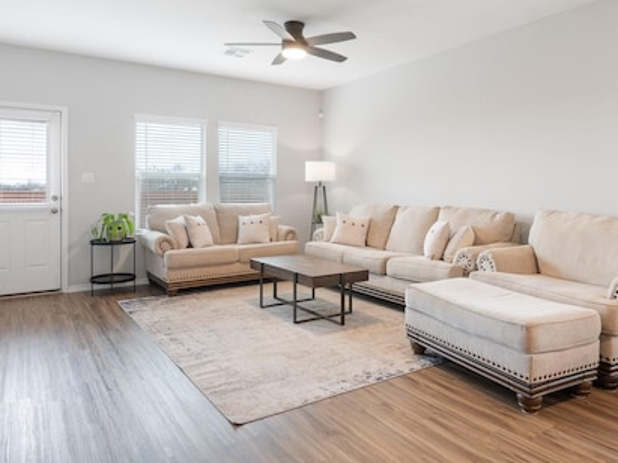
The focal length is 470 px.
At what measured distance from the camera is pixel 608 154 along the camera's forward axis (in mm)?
3813

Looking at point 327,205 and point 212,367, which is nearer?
point 212,367

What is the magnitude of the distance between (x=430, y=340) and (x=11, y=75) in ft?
16.9

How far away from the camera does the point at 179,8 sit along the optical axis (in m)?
4.00

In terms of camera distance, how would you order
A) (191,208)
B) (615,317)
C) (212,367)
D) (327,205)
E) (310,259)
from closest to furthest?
(615,317), (212,367), (310,259), (191,208), (327,205)

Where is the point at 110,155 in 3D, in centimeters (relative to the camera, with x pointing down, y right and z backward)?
(-94, -242, -580)

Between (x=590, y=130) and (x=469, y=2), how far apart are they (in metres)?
1.52

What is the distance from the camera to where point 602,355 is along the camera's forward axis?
2867mm

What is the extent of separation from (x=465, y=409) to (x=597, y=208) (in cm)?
233

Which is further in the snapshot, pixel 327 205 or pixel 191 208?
pixel 327 205

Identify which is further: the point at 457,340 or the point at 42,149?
the point at 42,149

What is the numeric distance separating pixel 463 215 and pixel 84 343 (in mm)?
3693

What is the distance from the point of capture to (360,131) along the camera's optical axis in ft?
22.1

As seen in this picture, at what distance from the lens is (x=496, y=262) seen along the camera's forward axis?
3789mm

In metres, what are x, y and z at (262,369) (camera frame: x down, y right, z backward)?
(0.92, -0.31, -3.26)

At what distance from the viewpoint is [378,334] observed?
13.0 ft

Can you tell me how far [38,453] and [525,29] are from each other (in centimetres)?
495

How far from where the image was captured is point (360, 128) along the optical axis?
674 cm

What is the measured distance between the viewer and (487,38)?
477 centimetres

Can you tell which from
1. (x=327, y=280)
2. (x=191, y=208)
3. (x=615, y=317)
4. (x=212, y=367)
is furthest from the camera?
(x=191, y=208)

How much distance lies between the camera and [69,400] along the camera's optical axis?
2860mm

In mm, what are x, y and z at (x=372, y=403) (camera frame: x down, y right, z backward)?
(982, 369, -2779)

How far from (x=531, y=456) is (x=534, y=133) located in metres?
3.17
